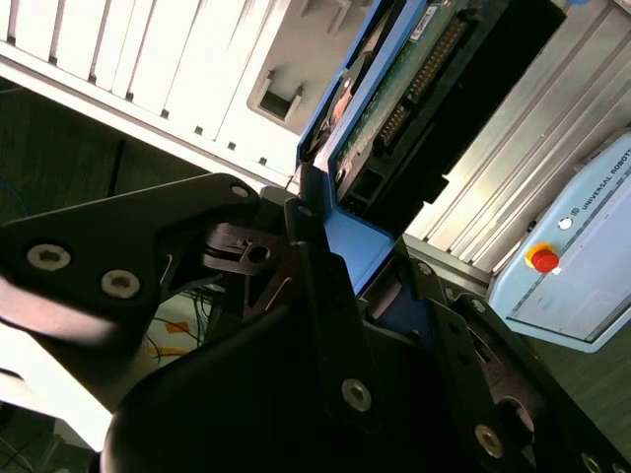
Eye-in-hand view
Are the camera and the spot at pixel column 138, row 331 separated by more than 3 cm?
yes
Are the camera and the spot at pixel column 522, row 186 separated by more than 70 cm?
no
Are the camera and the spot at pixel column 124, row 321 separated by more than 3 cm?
yes
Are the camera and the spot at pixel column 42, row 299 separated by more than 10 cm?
no
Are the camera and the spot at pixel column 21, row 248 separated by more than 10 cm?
no
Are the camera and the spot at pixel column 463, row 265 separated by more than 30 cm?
yes
